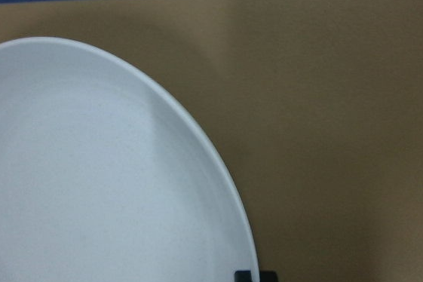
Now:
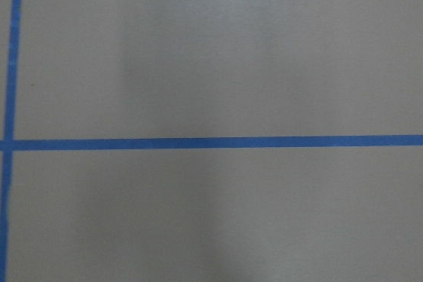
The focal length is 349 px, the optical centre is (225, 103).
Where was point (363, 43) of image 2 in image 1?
out of view
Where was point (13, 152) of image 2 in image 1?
out of view
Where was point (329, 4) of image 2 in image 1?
out of view
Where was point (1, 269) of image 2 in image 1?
out of view
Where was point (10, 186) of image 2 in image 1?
out of view
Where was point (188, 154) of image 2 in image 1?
[110, 7]
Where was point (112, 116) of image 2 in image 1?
out of view
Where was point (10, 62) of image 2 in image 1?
out of view
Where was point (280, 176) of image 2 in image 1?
[256, 42]
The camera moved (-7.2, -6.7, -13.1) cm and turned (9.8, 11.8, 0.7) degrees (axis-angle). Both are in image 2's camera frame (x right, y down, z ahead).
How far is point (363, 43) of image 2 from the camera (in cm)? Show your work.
In image 1: out of view, so can't triangulate
Depth ≈ 32.8 cm
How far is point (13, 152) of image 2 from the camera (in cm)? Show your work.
In image 1: out of view, so can't triangulate
Depth ≈ 31.9 cm
